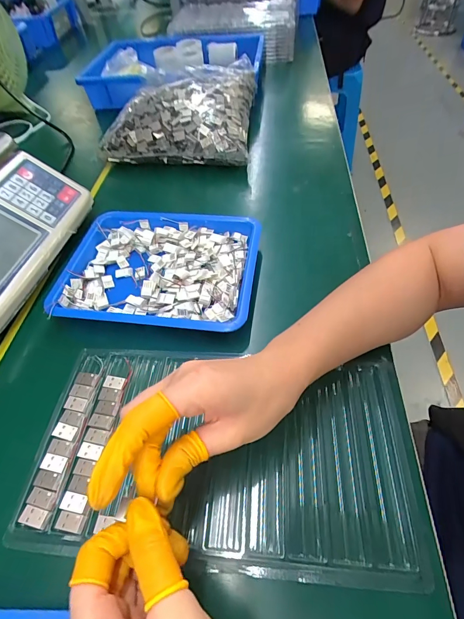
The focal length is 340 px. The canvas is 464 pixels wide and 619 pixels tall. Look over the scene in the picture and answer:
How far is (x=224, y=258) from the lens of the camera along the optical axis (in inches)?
15.42

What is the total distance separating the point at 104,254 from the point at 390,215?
63.51 inches

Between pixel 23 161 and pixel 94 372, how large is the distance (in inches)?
11.55

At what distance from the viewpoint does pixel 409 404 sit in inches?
42.33

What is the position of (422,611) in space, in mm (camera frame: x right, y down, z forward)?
(118, 187, 207)

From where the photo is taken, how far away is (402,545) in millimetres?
228

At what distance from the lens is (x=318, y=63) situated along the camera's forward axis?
78.4 cm

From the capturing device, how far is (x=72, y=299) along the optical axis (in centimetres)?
36.7

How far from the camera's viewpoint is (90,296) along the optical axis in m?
0.371

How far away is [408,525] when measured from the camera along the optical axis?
236mm

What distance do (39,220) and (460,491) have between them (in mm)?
570

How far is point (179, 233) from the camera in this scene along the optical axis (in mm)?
418

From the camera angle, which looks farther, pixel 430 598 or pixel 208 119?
pixel 208 119

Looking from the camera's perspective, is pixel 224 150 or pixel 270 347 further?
pixel 224 150

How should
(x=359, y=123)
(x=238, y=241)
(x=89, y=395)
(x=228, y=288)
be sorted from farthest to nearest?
(x=359, y=123) > (x=238, y=241) > (x=228, y=288) > (x=89, y=395)

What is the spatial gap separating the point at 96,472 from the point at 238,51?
866mm

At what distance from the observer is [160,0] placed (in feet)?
3.652

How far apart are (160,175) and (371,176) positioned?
1.632 metres

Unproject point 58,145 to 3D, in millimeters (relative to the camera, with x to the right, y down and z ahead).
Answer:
(-410, -385, 791)

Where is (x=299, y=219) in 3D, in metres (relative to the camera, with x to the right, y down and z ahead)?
(0.089, -0.119, 0.443)

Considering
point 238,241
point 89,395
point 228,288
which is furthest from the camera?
point 238,241

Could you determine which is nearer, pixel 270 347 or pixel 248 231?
pixel 270 347

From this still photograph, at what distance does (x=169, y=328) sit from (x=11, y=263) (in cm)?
19.8
